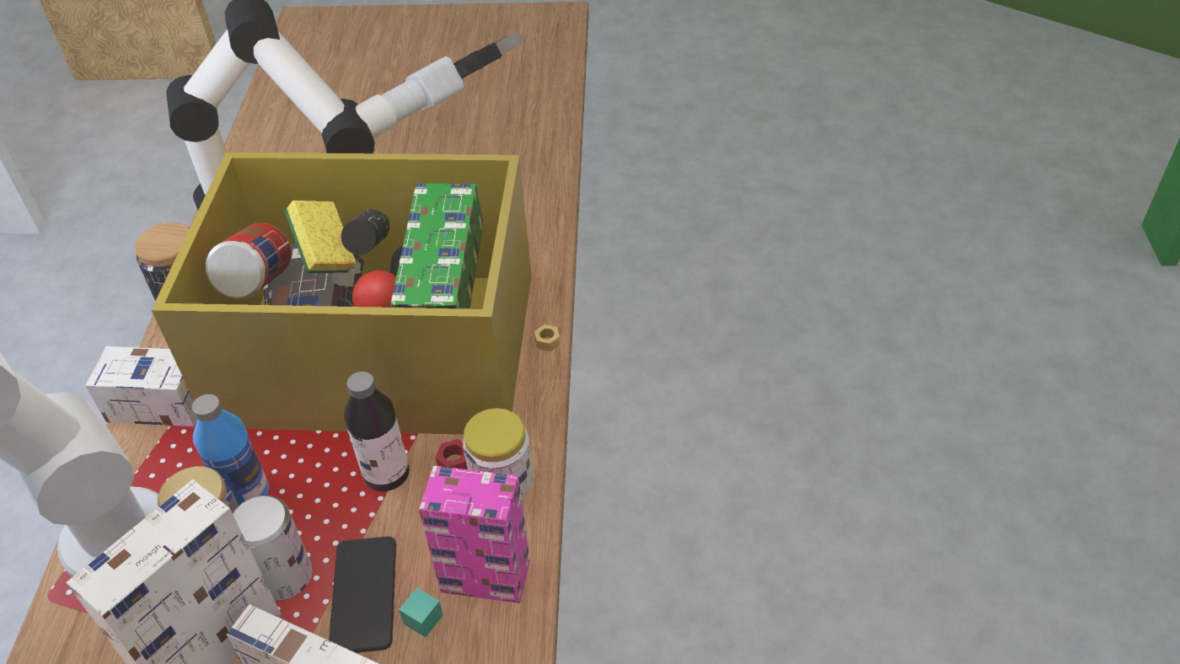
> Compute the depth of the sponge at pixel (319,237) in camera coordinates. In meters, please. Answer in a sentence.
From where the picture was taken, the sponge at pixel (319,237) is about 1.37 m away.
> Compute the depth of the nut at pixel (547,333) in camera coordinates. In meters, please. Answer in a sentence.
From where the picture was taken, the nut at pixel (547,333) is about 1.52 m away.
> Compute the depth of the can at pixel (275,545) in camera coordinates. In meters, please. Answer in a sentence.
From where the picture was taken, the can at pixel (275,545) is about 1.17 m away.
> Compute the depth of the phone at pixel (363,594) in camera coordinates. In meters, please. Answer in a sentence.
From where the picture was taken, the phone at pixel (363,594) is about 1.24 m away.
